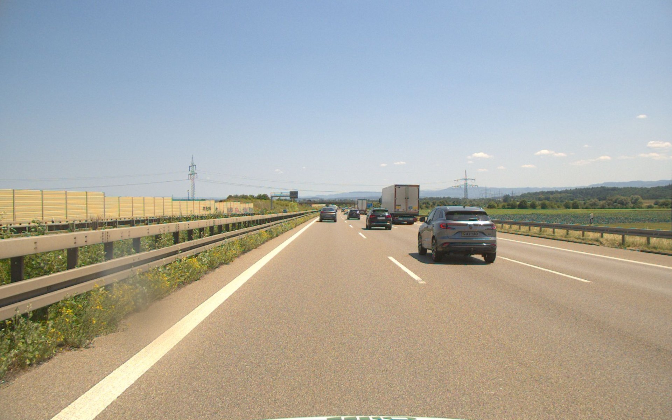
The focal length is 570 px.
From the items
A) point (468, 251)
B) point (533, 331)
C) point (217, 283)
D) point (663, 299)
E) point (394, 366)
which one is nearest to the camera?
point (394, 366)

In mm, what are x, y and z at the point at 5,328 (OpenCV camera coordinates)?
(-3442, 1187, 5779)

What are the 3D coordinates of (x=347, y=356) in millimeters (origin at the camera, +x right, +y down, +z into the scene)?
(61, 1496, 5924)

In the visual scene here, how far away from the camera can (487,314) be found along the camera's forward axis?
8444mm

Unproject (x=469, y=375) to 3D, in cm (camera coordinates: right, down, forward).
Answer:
(123, 154, 540)

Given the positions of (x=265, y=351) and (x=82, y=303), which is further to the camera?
(x=82, y=303)

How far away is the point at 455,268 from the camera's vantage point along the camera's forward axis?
14.9 m

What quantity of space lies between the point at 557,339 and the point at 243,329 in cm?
389

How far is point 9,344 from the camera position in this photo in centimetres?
504

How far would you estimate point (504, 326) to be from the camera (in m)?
7.59

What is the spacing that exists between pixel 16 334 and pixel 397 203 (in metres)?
52.9

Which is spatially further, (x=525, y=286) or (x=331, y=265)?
(x=331, y=265)

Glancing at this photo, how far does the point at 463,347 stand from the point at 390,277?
6407 millimetres

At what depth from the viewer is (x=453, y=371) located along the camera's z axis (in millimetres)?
5436

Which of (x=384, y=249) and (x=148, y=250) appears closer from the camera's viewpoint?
(x=148, y=250)

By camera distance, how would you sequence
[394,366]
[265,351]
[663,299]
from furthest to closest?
1. [663,299]
2. [265,351]
3. [394,366]

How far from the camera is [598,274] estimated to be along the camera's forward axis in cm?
1392

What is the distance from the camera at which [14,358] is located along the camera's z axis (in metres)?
4.77

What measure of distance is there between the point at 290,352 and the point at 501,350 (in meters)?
2.31

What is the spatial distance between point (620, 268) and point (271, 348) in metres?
12.4

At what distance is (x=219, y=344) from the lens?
634 cm

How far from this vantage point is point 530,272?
1420 cm

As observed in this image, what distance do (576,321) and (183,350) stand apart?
17.3ft
